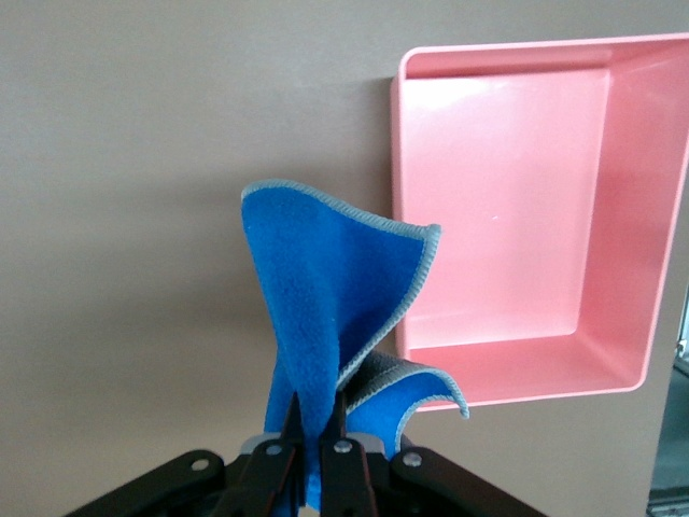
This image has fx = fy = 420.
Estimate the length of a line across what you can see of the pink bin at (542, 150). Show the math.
Physical size ≈ 32.3 cm
Edges: (538, 43), (549, 397)
Size in the image = √((549 − 538)² + (397 − 43)²) = 354 px
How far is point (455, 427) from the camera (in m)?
0.54
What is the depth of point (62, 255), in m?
0.44
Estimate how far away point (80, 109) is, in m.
0.39
